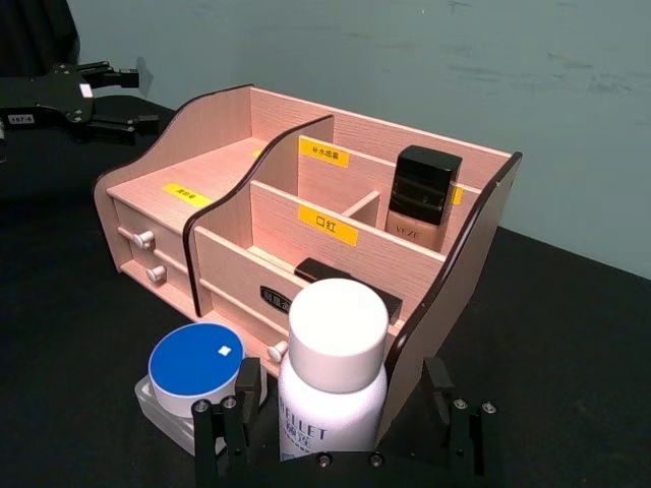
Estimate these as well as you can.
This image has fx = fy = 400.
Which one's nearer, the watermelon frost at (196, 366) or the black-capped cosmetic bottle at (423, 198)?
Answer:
the watermelon frost
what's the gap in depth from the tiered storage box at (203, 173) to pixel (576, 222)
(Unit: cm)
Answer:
7.3 centimetres
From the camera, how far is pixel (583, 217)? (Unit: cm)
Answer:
42.9 centimetres
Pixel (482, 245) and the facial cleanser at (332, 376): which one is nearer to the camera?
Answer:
the facial cleanser at (332, 376)
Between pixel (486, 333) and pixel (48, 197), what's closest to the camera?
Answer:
pixel (486, 333)
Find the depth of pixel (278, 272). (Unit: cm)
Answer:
24.0 centimetres
